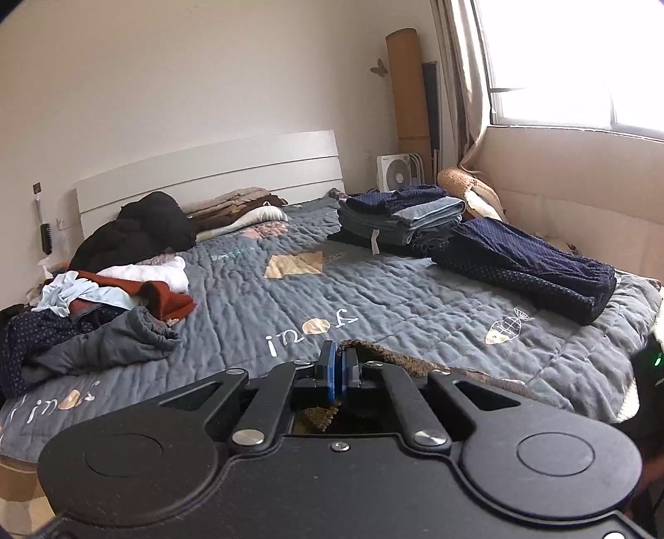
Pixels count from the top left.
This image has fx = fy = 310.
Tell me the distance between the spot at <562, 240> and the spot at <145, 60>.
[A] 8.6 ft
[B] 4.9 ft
A
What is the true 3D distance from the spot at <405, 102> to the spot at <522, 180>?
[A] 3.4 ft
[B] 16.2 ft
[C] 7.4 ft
A
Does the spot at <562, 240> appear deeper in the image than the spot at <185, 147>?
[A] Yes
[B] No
B
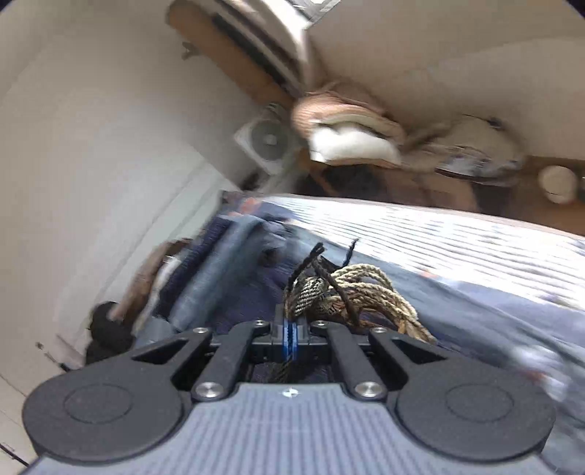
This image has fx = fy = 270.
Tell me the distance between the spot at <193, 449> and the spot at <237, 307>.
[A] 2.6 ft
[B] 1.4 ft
B
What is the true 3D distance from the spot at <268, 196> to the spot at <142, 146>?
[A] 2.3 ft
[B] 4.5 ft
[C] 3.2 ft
C
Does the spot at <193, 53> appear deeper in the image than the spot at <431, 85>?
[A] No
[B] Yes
B
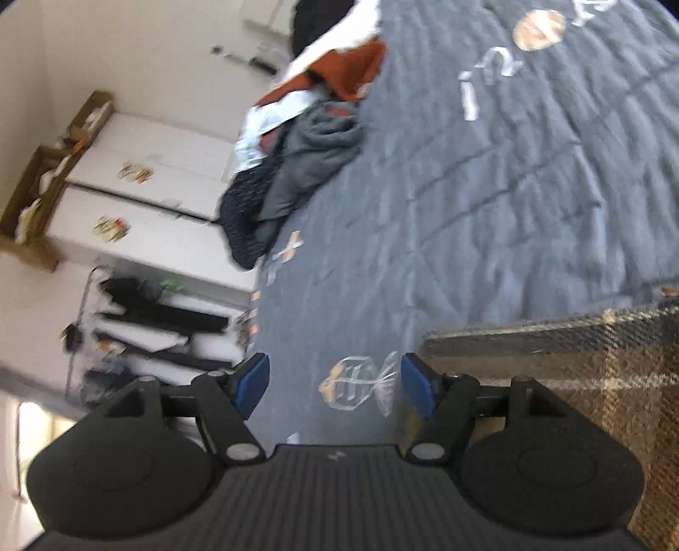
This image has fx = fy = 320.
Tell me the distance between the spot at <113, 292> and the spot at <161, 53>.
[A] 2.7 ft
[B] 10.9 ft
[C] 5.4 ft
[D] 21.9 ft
C
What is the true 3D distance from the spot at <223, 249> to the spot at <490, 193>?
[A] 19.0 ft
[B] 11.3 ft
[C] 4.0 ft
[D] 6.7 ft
D
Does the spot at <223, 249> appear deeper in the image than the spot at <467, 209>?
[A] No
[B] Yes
B
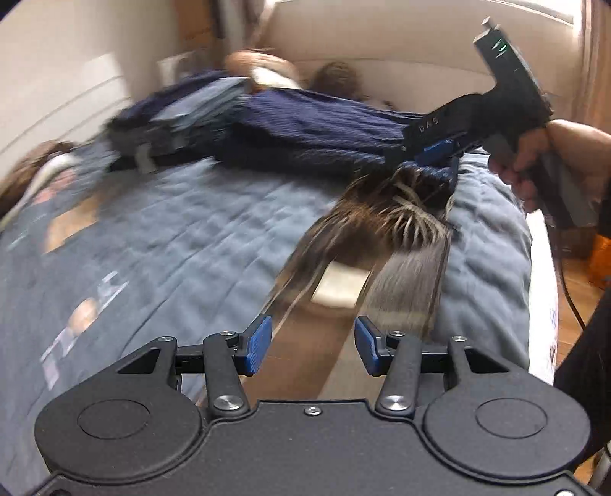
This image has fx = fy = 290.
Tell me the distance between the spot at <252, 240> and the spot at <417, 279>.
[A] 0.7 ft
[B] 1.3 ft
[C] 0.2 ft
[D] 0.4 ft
A
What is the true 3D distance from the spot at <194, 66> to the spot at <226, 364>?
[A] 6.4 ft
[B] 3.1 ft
A
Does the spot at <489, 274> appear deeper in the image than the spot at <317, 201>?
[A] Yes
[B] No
B
